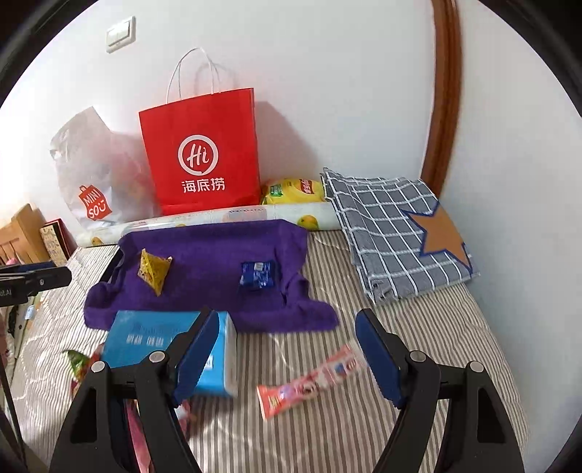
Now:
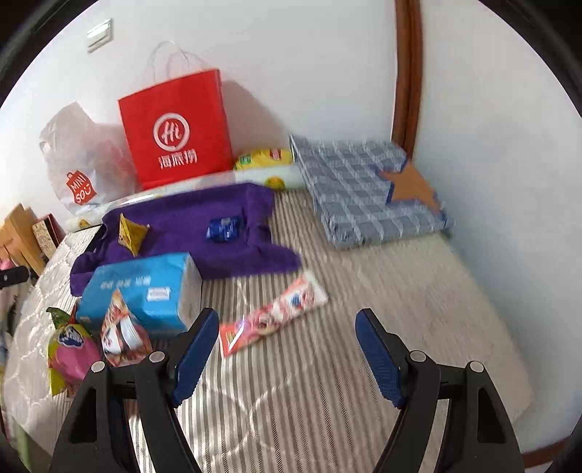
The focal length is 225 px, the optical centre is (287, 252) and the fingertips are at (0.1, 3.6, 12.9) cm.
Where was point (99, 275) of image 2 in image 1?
[122, 324]
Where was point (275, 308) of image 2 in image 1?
[320, 376]
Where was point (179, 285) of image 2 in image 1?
[222, 354]
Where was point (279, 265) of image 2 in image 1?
[316, 322]
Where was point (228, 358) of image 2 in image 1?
[270, 420]
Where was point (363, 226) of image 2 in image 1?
[399, 281]
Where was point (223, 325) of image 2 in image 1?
[263, 387]
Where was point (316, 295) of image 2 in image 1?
[357, 362]
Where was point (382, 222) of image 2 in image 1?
[416, 275]
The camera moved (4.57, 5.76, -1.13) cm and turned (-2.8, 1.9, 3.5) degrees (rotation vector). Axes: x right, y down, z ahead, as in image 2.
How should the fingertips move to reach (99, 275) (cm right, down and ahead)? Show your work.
Match in image 1: (122, 324)
Lens distortion: too large to triangulate
Estimated depth ≈ 20.9 cm
Right of the camera ≈ -23.9 cm
Down from the camera ≈ 2.9 cm
From the fingertips = (right, down, depth) − fingertips = (-23.9, 2.9, 20.9) − (0.1, 3.6, 12.9) = (-24.0, -0.7, 8.0) cm
Is that point where the fingertips would close? no
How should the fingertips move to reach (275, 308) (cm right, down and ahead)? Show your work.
Match in image 1: (320, 376)
Lens distortion: too large to triangulate
Estimated depth ≈ 22.0 cm
Right of the camera = (x − centre x) × depth ÷ focal length = (275 − 287) × 22.0 ÷ 225 = -1.2 cm
Down from the camera = (y − centre y) × depth ÷ focal length = (308 − 252) × 22.0 ÷ 225 = 5.5 cm
From the fingertips = (right, down, depth) − fingertips = (-1.2, 5.5, 22.0) − (0.1, 3.6, 12.9) = (-1.3, 1.9, 9.1) cm
Is that point where the fingertips would close? no
